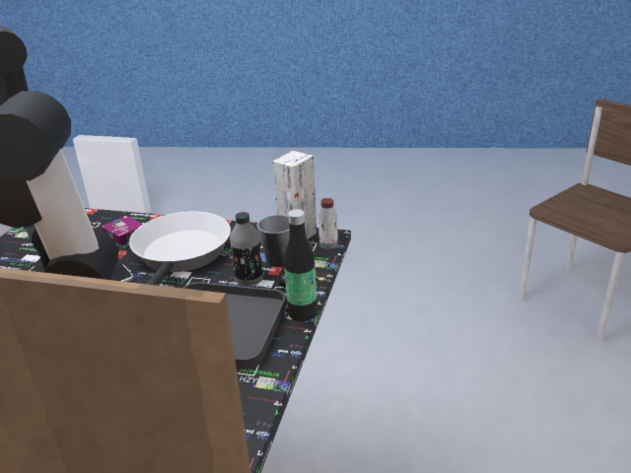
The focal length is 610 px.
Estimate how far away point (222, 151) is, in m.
4.536
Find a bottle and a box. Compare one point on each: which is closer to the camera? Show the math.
Bottle: at (300, 271), depth ≈ 117.1 cm
Box: at (296, 187), depth ≈ 141.5 cm
Compare the depths: 117.1 < 141.5
Answer: bottle
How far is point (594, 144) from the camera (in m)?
2.658
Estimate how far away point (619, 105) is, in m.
2.519
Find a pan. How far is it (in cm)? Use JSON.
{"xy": [179, 241], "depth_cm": 152.3}
